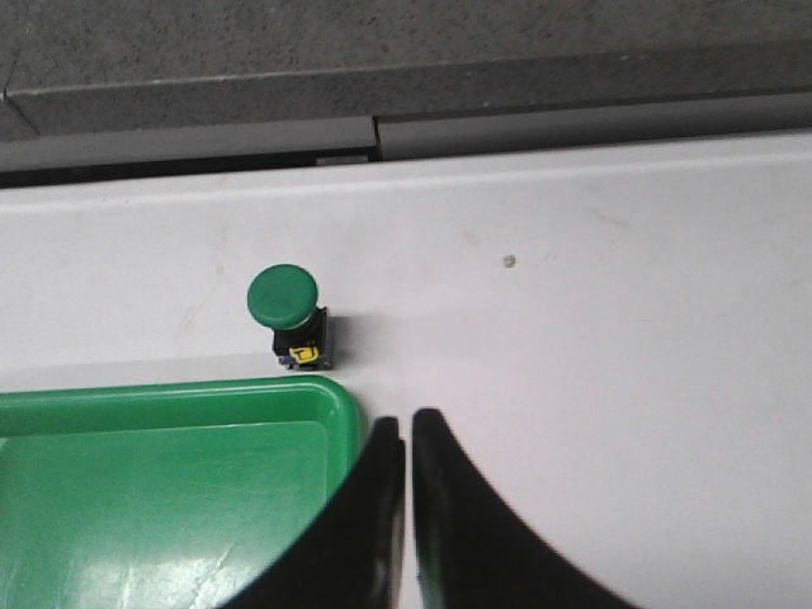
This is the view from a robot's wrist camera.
Figure out whether the green button lies left or right of the hand.

left

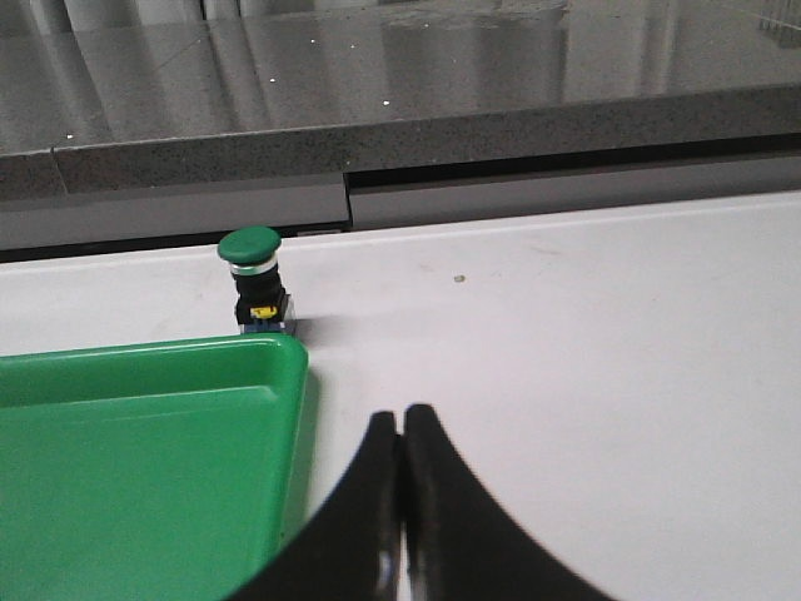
Figure out whether the green button lies left or right of the hand.

left

